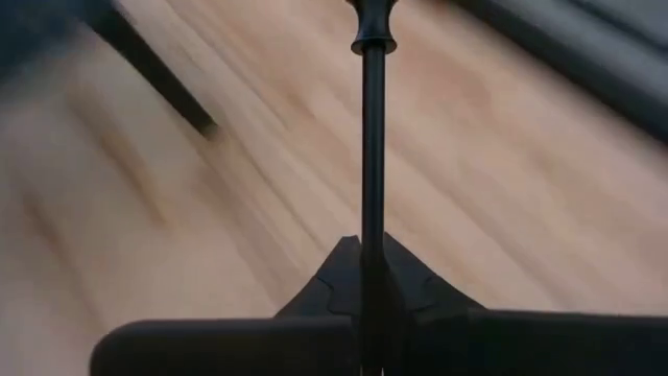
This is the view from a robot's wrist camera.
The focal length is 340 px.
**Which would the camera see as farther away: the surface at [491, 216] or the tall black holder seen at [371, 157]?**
The surface at [491, 216].

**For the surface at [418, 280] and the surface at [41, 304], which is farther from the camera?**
The surface at [41, 304].

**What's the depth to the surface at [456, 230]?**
About 9.5 inches.

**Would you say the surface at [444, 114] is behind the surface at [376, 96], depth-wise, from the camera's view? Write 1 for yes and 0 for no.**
1

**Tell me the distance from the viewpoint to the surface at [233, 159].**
About 11.4 inches.

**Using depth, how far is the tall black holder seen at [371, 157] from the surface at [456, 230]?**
About 6.8 inches.

